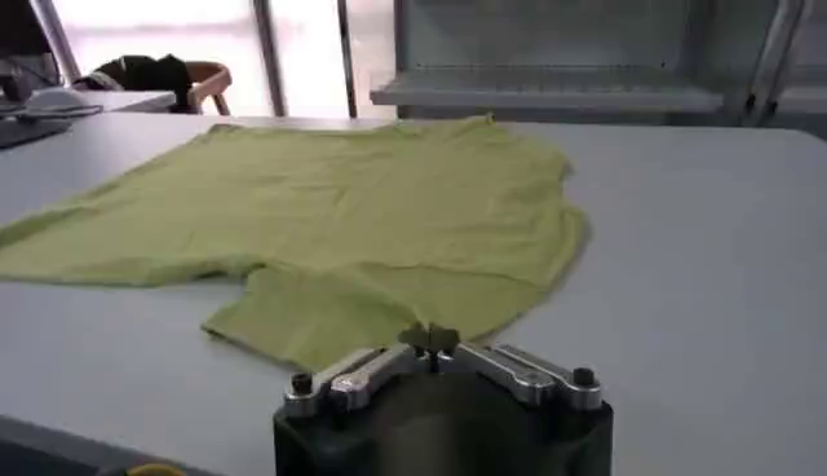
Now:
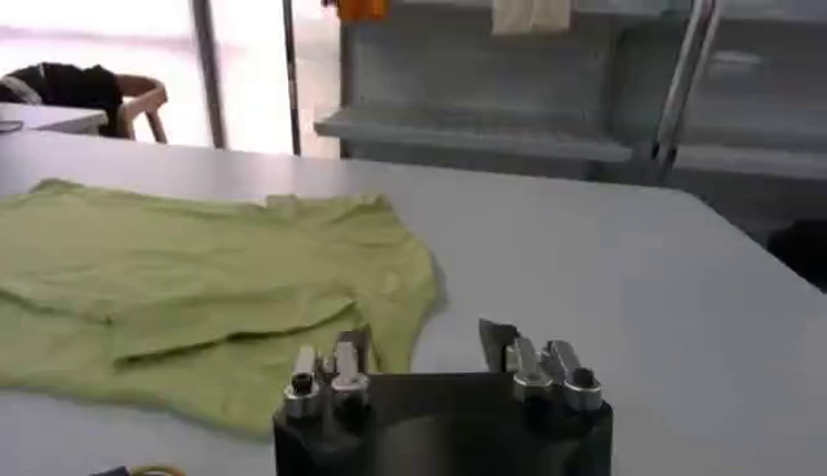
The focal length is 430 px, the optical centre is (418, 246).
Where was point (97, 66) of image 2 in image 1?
[168, 56]
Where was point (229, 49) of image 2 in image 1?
[286, 29]
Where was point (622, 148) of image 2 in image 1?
[711, 96]
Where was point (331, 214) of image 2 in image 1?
[389, 169]
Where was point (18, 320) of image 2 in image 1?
[90, 274]
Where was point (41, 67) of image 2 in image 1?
[123, 61]
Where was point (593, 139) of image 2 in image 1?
[675, 88]
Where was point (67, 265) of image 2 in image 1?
[135, 225]
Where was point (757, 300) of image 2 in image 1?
out of view
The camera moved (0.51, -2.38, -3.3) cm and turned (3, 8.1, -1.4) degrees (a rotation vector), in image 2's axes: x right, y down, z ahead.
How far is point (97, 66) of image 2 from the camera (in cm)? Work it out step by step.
Match in image 1: (168, 56)
Lens distortion: small
Corrected for the turn = (168, 56) rotated by (-3, -8.1, 1.4) degrees = (91, 58)
Shift in y = 58 - 66 = -8 px, too small to triangulate
Depth by eye ~ 176.3 cm
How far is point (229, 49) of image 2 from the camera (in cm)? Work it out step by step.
Match in image 1: (286, 29)
Lens distortion: small
Corrected for the turn = (286, 29) rotated by (-3, -8.1, 1.4) degrees = (226, 42)
Shift in y = 42 - 49 = -7 px, too small to triangulate
Depth by eye ~ 180.9 cm
